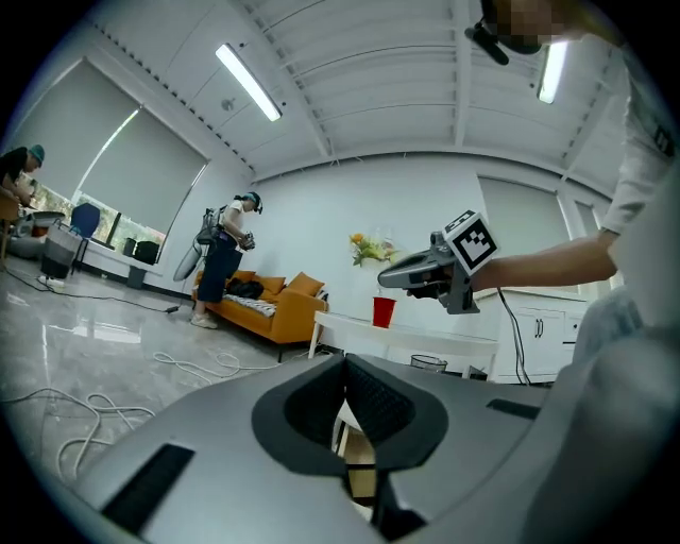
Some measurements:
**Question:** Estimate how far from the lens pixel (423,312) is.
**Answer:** 4.5 ft from the camera.

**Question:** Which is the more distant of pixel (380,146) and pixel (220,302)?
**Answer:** The more distant is pixel (380,146).

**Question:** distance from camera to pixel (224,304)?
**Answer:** I'd say 4.3 ft.

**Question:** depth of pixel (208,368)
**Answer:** 2.1 ft or so.

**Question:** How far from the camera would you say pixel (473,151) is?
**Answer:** About 4.9 ft from the camera.

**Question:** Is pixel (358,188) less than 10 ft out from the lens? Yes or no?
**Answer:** yes

